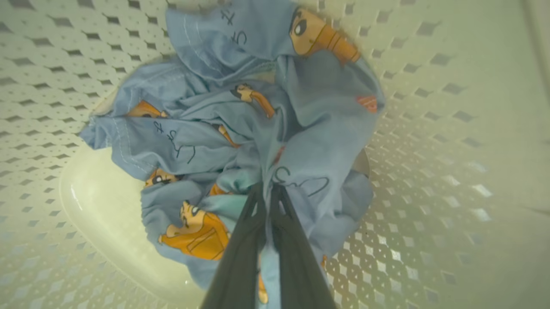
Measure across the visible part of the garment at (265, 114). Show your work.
Actual size ≈ 17.8 cm
Endpoints: (157, 250), (333, 30)
Size in pixels = √((333 − 157)² + (250 − 30)²) = 282 px
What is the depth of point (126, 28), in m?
0.104
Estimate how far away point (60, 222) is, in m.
0.169
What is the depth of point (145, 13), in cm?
10.2
